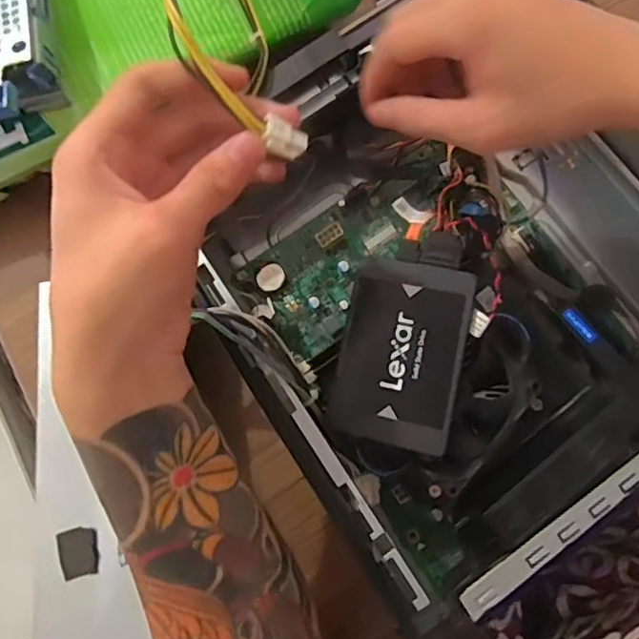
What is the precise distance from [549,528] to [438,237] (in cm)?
16.1

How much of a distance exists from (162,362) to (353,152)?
0.214m

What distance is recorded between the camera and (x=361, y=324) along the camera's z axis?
325mm

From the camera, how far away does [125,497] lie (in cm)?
25.8

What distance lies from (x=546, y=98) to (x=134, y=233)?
0.571 feet

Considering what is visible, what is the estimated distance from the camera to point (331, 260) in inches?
15.82

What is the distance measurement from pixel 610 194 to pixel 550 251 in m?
0.065

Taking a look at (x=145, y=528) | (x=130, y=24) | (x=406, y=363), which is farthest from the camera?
(x=130, y=24)

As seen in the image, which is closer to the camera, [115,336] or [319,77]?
[115,336]

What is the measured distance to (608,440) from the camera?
0.283m

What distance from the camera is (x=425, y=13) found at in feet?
0.748

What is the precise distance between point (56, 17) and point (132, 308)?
0.940 feet

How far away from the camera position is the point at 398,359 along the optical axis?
316mm

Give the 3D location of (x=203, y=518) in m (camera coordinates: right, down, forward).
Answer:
(-0.050, 0.086, 0.270)

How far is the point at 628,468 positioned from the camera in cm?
28.2

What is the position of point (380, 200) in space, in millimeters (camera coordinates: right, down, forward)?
(45, -87, 399)

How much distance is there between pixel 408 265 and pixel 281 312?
11.5 centimetres

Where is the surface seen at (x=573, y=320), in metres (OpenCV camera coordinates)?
(0.135, 0.000, 0.289)

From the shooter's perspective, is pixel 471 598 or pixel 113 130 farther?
pixel 471 598

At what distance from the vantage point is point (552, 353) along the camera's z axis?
1.119ft

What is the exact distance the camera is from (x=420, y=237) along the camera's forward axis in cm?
31.9

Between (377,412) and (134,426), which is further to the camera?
(377,412)

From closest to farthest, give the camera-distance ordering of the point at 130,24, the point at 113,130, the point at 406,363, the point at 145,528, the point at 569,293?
the point at 113,130 → the point at 145,528 → the point at 406,363 → the point at 569,293 → the point at 130,24
